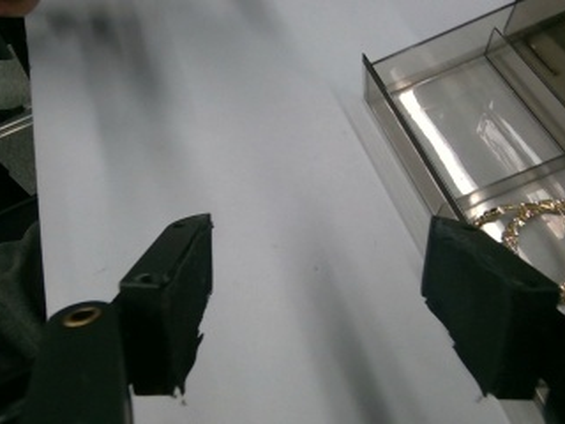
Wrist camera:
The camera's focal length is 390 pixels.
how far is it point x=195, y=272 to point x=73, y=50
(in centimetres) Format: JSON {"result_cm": 25.9}
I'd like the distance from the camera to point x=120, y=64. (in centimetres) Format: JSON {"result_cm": 25.3}
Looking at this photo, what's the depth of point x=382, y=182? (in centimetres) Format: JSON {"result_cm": 18.5}
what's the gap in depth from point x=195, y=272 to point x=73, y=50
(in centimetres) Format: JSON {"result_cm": 18.5}
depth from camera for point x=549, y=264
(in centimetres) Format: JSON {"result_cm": 15.7}
